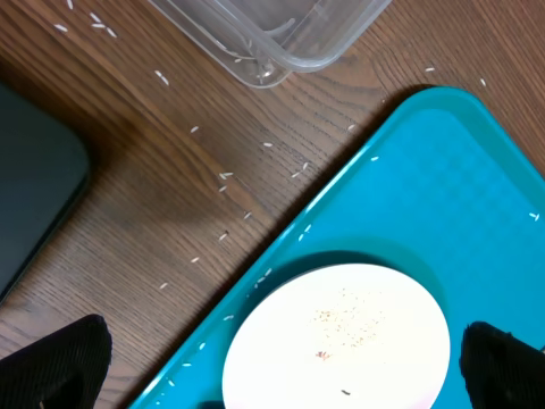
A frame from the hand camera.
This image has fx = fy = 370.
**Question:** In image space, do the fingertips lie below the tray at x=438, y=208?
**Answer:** yes

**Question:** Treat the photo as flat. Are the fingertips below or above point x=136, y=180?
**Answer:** below

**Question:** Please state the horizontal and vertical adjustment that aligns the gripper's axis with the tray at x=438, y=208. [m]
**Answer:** right: 0.12 m, down: 0.06 m

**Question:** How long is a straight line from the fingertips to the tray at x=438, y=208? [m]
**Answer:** 0.24 m

